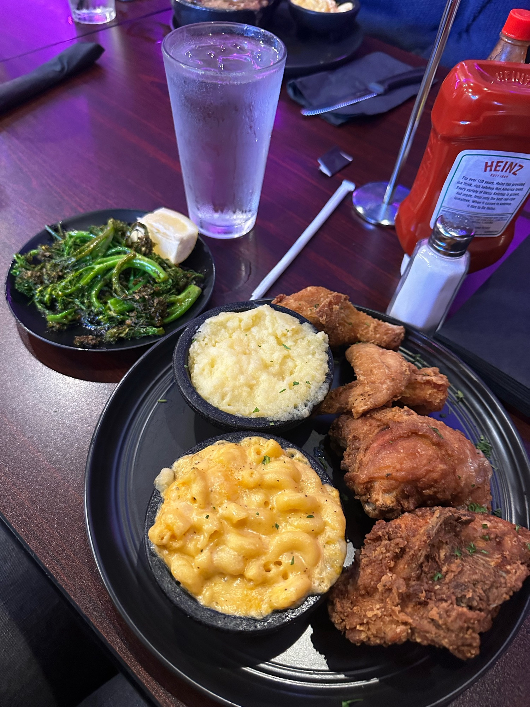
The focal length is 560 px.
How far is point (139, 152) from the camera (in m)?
0.572
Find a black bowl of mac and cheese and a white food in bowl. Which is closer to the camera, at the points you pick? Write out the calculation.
Black bowl of mac and cheese: at (245, 533), depth ≈ 28.4 cm
White food in bowl: at (260, 364), depth ≈ 35.2 cm
Depths: 28.4 < 35.2
Answer: black bowl of mac and cheese
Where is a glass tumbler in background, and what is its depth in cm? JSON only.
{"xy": [223, 117], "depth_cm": 41.0}
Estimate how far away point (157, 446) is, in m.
0.349
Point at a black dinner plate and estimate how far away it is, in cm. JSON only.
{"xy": [77, 330], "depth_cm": 40.3}
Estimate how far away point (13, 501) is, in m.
0.327
